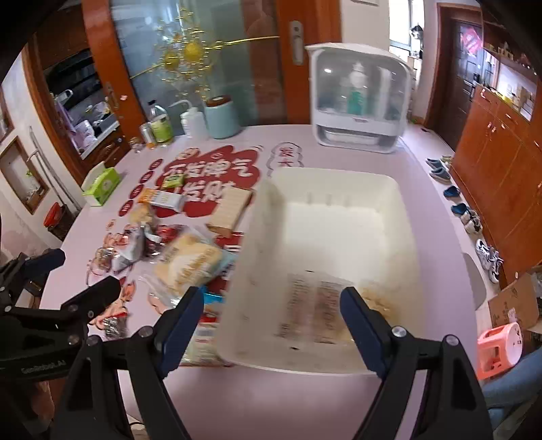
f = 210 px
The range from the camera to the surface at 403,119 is 39.0 centimetres.
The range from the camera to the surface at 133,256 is 33.0 centimetres.
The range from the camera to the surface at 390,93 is 34.8 centimetres.
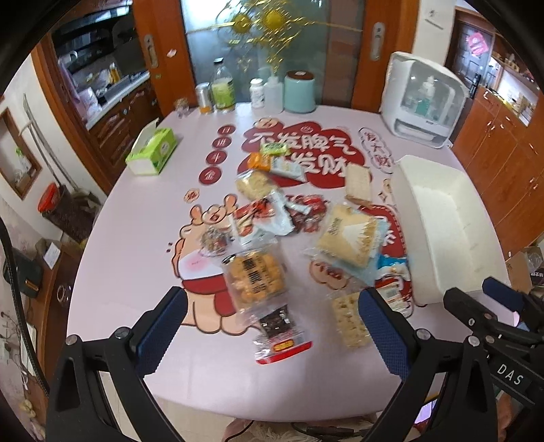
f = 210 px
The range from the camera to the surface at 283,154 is 46.8 centimetres.
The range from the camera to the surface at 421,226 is 28.0 centimetres.
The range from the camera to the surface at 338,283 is 31.6 centimetres.
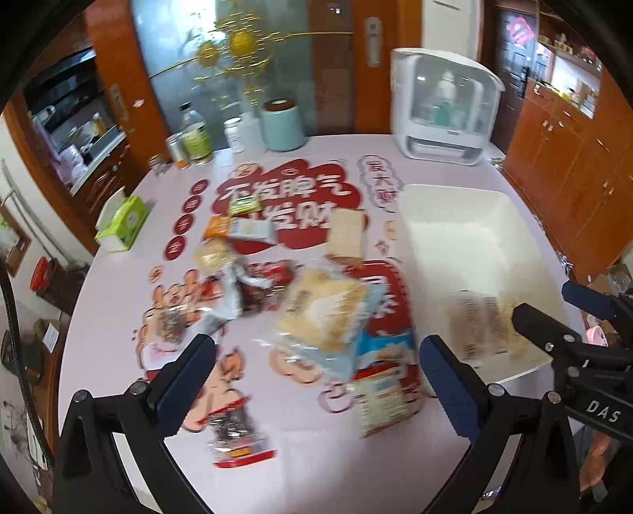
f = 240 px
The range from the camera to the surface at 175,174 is 59.7 centimetres.
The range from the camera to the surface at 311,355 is 27.4 centimetres.
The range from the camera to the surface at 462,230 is 39.3 centimetres.
